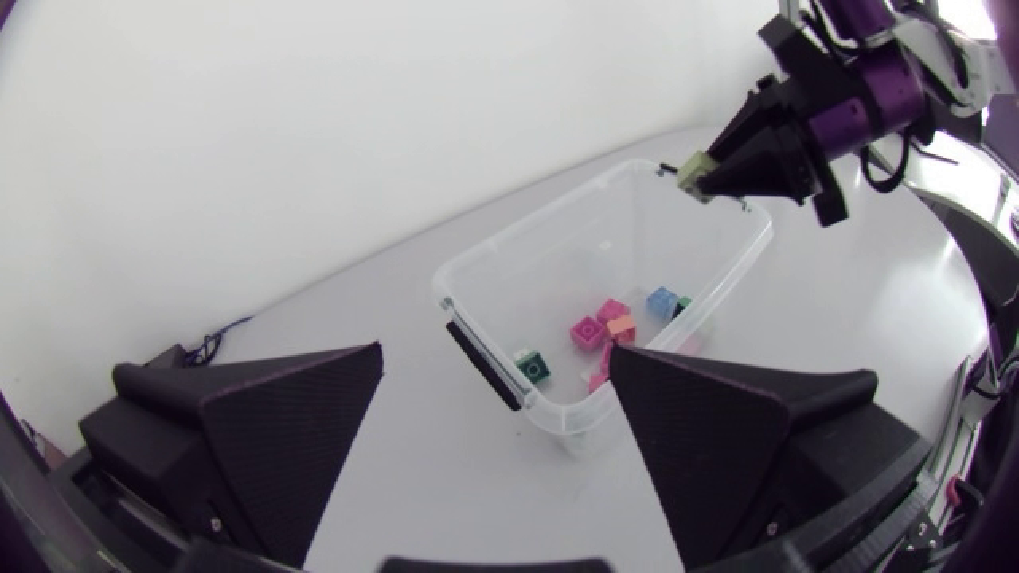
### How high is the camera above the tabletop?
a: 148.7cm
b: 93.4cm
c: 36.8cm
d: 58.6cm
c

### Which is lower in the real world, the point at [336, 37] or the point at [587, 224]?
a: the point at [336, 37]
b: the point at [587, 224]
b

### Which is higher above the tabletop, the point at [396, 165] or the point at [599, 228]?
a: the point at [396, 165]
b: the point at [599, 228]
a

